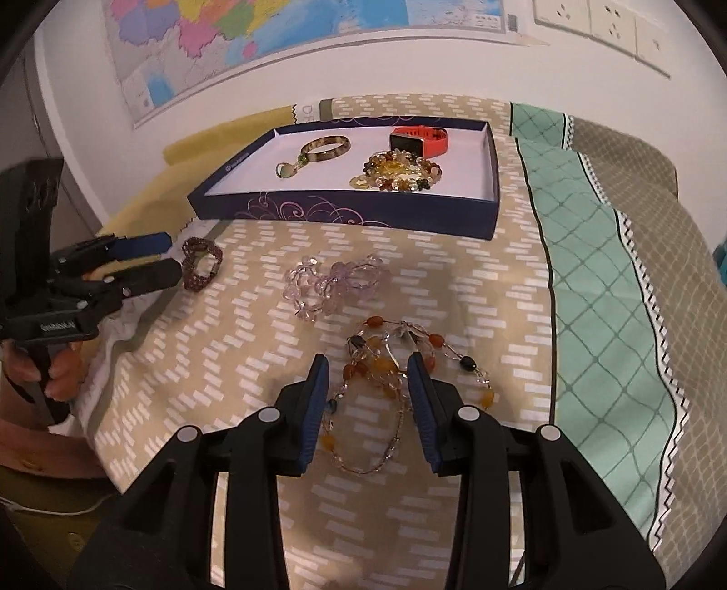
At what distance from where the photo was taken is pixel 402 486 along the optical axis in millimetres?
95

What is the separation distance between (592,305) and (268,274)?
0.717 feet

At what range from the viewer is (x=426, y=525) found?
80mm

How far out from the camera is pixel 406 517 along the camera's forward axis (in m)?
0.09

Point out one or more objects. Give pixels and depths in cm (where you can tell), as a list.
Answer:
- patterned beige cloth (227, 363): 14.8 cm
- clear pink crystal bracelet (327, 286)
- dark blue tray (346, 213): 20.3 cm
- orange-and-clear bead necklace (386, 368)
- dark red beaded bracelet (200, 266)

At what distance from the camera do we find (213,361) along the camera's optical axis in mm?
150

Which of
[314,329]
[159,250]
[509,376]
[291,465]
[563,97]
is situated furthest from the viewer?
[563,97]

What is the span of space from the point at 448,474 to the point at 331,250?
0.16 metres

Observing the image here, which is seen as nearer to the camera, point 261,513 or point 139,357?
point 261,513

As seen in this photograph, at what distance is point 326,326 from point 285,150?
298 millimetres

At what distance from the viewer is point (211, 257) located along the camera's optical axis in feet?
0.72

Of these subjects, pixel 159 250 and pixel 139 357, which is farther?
pixel 159 250

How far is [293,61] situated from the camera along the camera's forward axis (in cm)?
33.4

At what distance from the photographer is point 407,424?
0.11 metres

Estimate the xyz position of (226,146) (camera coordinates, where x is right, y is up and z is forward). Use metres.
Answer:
(-0.282, 0.296, 0.459)

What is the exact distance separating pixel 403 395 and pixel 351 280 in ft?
0.26

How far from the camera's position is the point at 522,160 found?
0.790ft

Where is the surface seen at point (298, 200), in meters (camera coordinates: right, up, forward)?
(-0.053, 0.071, 0.205)
